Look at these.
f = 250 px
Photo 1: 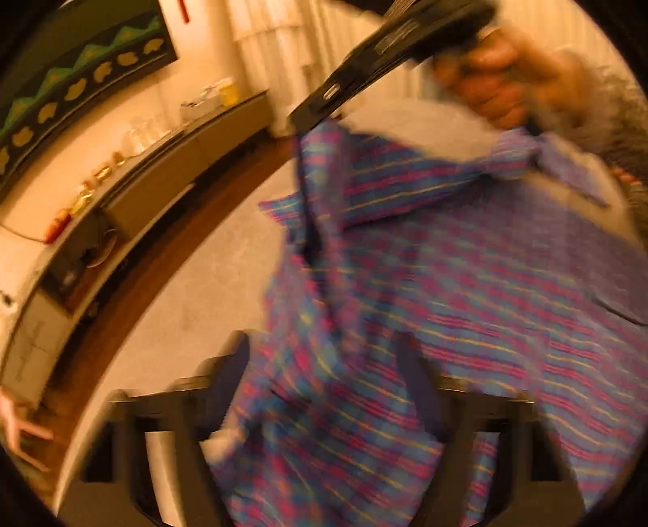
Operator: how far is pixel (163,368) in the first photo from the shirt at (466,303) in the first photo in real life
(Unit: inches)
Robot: 10.3
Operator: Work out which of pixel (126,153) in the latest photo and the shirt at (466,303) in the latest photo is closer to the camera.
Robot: shirt at (466,303) in the latest photo
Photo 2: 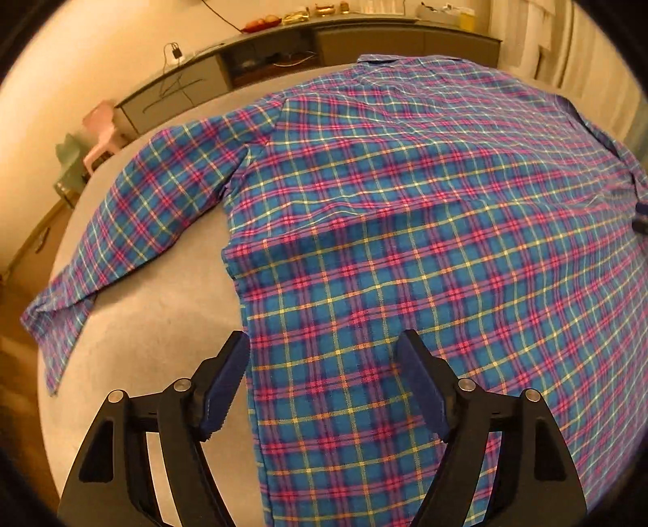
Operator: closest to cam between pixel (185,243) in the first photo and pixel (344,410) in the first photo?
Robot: pixel (344,410) in the first photo
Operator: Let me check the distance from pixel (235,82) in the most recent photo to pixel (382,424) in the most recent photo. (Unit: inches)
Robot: 60.5
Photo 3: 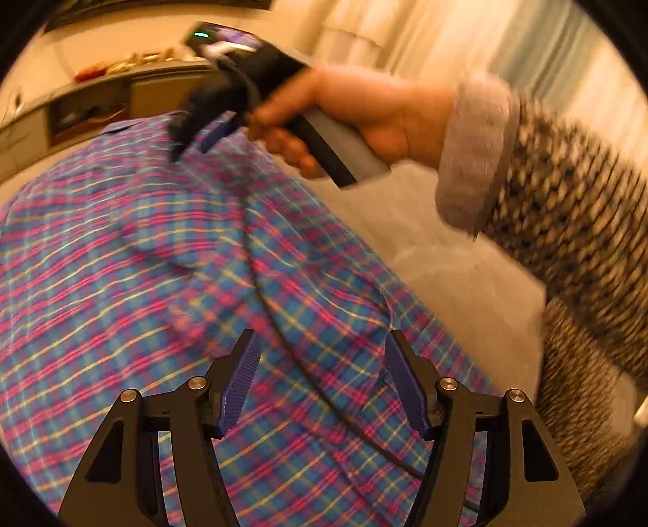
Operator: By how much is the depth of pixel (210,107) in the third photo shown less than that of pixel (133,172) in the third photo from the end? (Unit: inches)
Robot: 25.6
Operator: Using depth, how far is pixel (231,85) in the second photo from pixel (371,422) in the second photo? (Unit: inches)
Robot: 59.9
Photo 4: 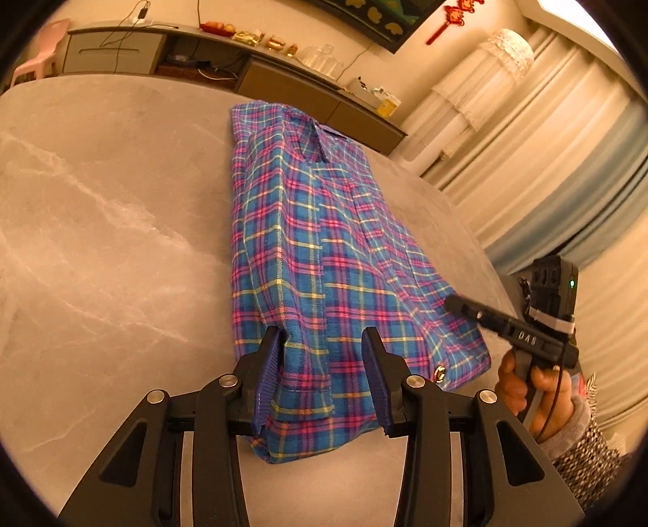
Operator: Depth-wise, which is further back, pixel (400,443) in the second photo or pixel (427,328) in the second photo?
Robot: pixel (427,328) in the second photo
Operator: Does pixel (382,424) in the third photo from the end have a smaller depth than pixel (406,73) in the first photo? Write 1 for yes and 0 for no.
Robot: 1
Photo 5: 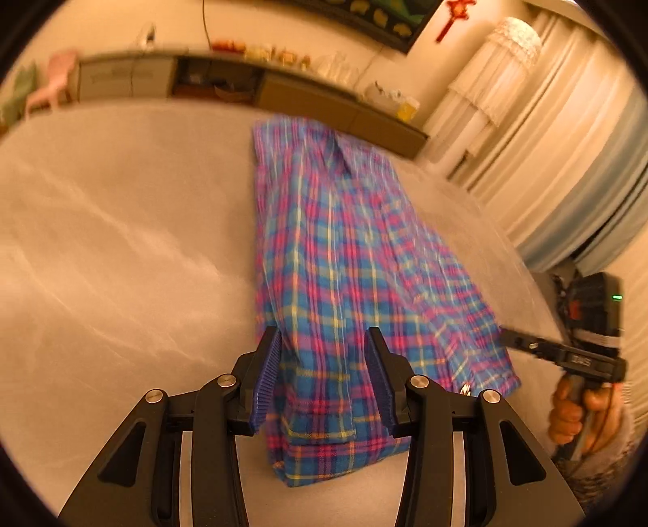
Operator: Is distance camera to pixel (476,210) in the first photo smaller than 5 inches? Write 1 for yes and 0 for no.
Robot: 0
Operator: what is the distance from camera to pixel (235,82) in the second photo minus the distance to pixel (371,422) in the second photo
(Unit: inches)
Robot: 37.3
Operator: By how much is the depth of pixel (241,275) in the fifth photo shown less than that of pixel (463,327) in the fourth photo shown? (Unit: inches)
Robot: 2.1
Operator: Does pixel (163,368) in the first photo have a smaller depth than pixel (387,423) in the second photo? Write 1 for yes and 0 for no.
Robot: 0
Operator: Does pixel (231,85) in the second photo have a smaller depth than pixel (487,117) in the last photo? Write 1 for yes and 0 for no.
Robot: 1
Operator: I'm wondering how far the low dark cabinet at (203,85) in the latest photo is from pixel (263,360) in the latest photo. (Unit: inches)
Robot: 62.6
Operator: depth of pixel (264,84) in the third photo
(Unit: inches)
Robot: 6.4
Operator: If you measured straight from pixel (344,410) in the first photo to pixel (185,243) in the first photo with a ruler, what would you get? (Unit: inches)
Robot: 45.5
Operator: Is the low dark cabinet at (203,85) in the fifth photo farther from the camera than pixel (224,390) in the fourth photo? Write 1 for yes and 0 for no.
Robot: 1
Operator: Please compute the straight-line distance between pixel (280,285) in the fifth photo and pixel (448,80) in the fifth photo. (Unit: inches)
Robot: 88.1
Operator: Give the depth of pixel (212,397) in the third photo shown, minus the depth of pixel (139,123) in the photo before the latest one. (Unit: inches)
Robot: -4.9
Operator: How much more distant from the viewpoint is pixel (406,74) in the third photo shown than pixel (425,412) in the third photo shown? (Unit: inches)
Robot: 51.7
